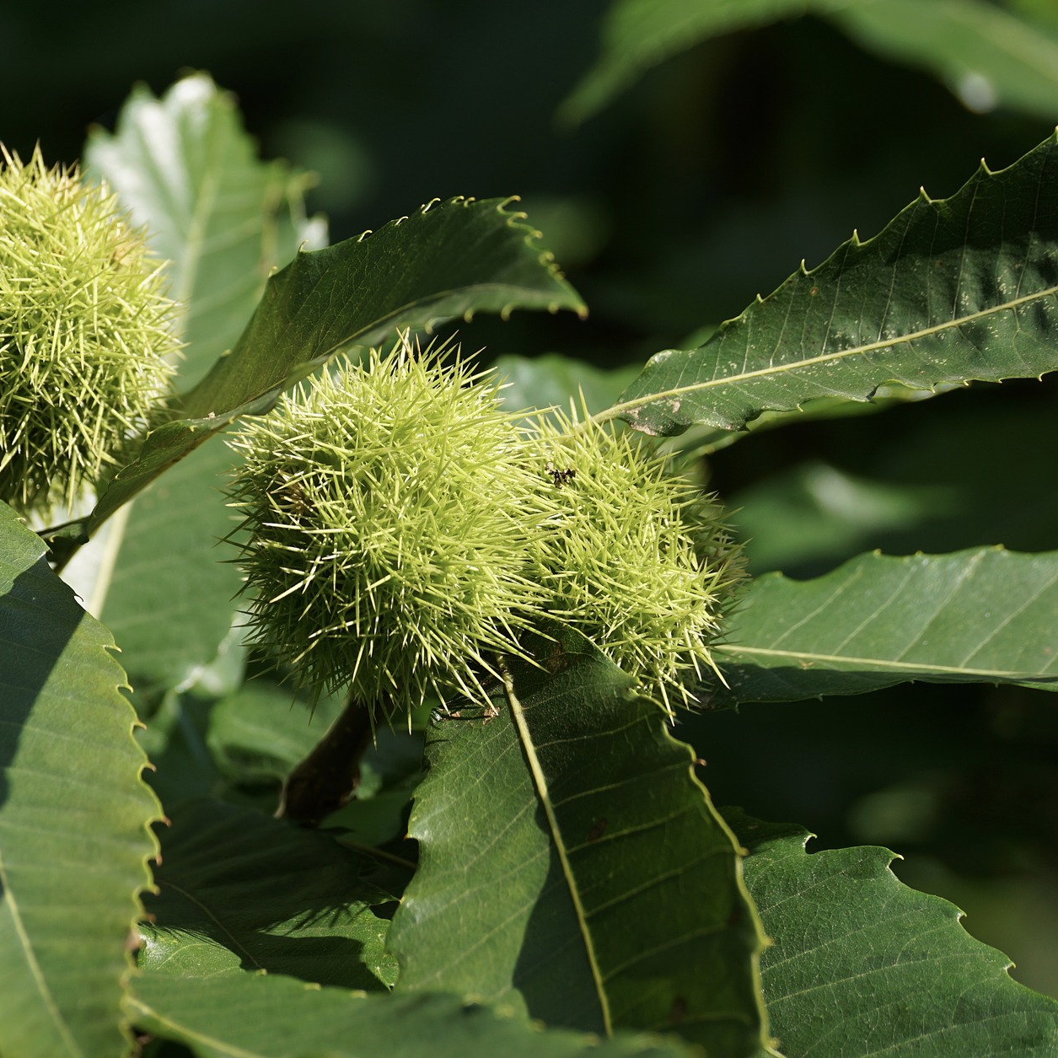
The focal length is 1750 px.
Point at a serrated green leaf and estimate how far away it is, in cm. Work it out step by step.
Position in the image: (214, 297)
Edges: (161, 690), (210, 83)
Span in pixels = sqrt((210 - 161)^2 + (690 - 83)^2) = 609 px
Actual span ≈ 10.5 cm
Depth = focal length * actual span / span in pixels = 1750 * 10.5 / 609 = 30.2 cm
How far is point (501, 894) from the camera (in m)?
0.19
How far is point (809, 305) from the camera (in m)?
0.22
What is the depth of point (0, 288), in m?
0.21
